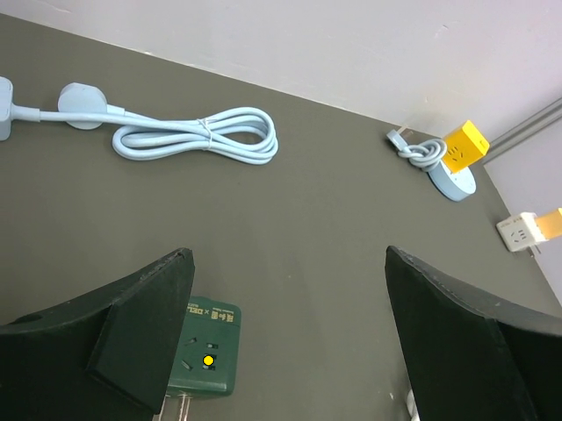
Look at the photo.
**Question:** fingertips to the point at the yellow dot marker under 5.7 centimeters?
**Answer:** No

